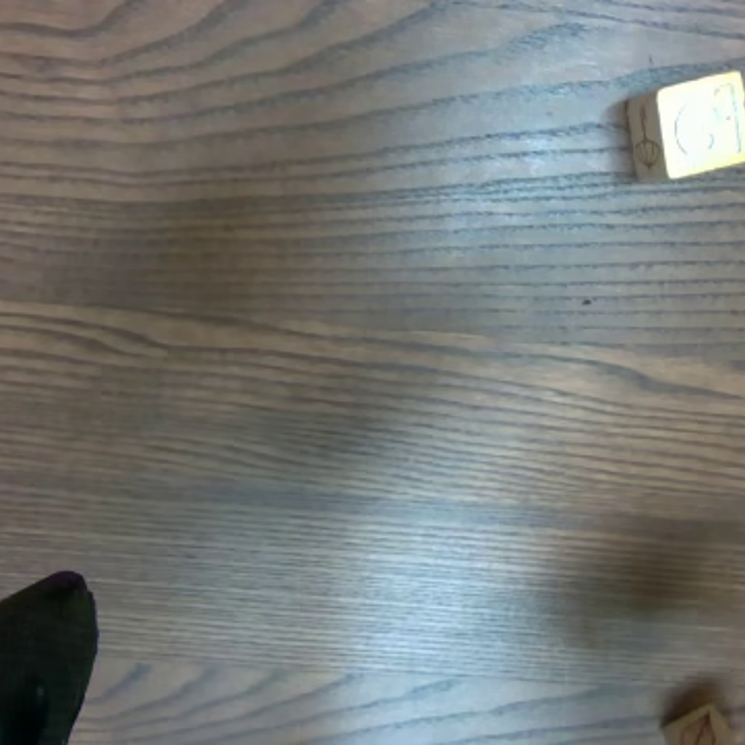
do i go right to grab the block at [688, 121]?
yes
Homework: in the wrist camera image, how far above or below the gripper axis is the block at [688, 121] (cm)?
up by 5.0 cm
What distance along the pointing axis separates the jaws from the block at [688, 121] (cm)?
16.8 cm
